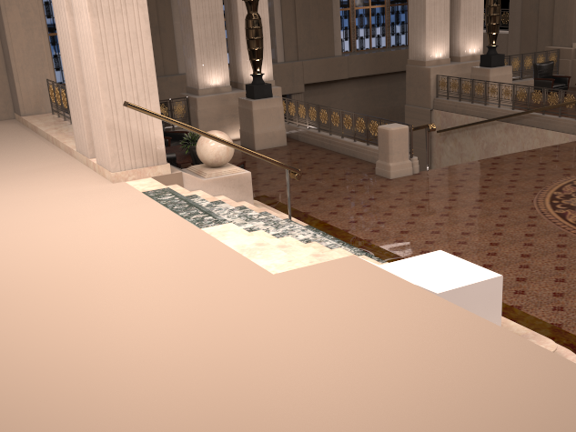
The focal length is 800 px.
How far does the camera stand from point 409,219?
10.9m

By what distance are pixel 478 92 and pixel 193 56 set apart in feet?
20.7

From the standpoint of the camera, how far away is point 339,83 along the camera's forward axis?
87.2 ft

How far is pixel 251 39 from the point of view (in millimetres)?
15775

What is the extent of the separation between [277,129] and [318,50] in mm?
10077

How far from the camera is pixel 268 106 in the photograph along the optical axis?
16.0 m

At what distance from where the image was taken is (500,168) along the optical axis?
13.4 m

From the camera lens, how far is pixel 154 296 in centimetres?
613

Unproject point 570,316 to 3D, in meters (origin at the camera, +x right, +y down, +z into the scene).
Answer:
(2.71, 0.96, 7.57)

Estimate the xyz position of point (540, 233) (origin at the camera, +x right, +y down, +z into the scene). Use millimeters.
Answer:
(3174, 219, 10015)

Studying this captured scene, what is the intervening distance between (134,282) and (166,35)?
58.7ft

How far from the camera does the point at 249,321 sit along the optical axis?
5.54 m

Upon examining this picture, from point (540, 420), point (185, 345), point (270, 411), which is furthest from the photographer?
point (185, 345)

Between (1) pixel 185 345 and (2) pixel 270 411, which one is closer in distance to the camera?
(2) pixel 270 411

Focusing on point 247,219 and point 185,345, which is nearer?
point 185,345

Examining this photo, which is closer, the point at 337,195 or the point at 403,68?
the point at 337,195

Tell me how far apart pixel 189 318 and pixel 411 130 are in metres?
8.34

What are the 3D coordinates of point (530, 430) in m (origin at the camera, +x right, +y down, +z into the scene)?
(1.24, 1.09, 3.97)

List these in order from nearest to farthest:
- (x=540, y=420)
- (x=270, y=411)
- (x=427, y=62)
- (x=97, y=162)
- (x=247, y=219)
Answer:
(x=540, y=420), (x=270, y=411), (x=247, y=219), (x=97, y=162), (x=427, y=62)

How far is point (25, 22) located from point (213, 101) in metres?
3.99

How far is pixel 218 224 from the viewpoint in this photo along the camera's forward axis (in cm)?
788

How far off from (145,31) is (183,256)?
3.70m

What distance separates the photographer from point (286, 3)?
24.8m
